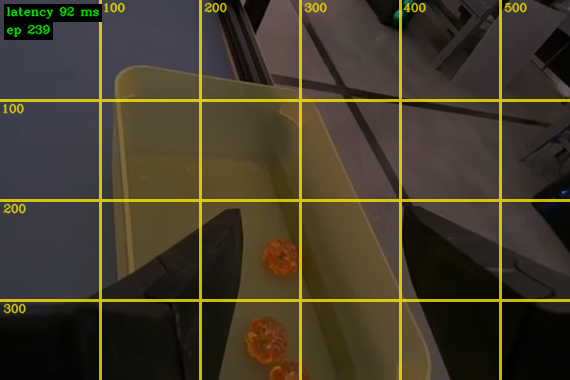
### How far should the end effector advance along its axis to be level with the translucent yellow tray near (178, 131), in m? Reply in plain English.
0.149m ahead.

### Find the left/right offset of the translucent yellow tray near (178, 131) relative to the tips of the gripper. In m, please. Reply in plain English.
0.079m left, more or less.

